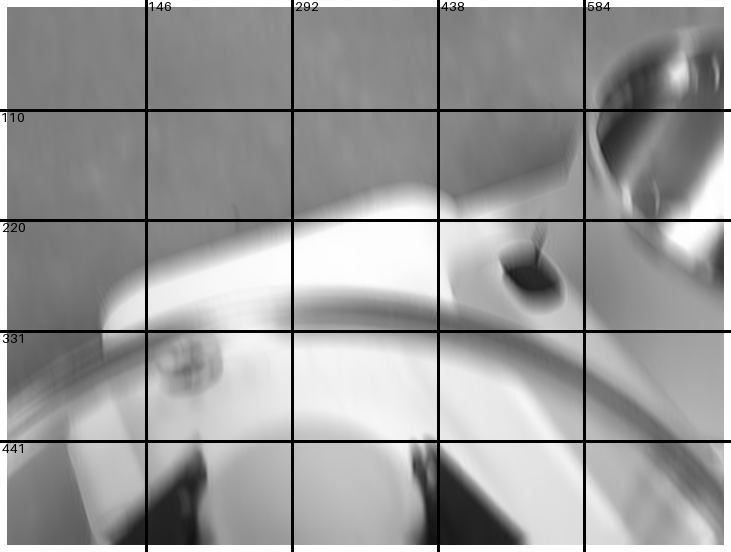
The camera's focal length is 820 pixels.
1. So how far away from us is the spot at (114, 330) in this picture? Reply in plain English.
Around 30.8 cm.
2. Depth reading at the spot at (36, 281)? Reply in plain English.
That's 42.7 cm.
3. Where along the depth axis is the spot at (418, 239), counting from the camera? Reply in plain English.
Depth: 35.2 cm.
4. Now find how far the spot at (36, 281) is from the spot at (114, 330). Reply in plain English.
The distance is about 14.4 cm.
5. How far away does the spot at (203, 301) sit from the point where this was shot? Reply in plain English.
Estimated at 32.1 cm.
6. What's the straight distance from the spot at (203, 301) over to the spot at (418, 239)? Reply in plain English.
I'd say 9.5 cm.
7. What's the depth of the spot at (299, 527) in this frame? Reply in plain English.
I'd say 9.8 cm.
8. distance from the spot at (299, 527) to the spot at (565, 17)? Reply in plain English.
Somewhere around 59.4 cm.
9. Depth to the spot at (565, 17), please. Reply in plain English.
I'd say 62.6 cm.
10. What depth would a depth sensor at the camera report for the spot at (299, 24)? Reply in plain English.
Around 59.0 cm.
